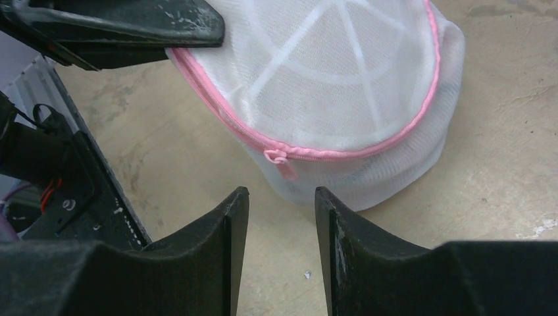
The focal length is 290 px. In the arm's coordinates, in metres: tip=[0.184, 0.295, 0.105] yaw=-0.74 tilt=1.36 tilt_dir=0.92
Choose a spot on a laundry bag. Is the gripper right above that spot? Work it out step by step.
Laundry bag: pixel (328, 82)
Where the gripper would land: (326, 230)
Offset right in the image ≈ 0.033 m
Offset up in the image ≈ 0.050 m
Image right, in the arm's axes = (cos(yaw), sin(yaw)) = (cos(-0.74), sin(-0.74)) = (0.738, -0.674)
Image up, in the arm's axes = (-sin(yaw), cos(yaw)) = (0.674, 0.738)
Move = offset right × image right + offset up × image up = 0.033 × (0.738, -0.674) + 0.050 × (0.674, 0.738) = (0.058, 0.015) m
Goal = tip + move = (0.184, 0.295) + (0.058, 0.015) = (0.242, 0.310) m
Length of the move = √(0.058² + 0.015²) = 0.060 m
Lined up (within 0.02 m)? 0.060 ≥ 0.02, so no
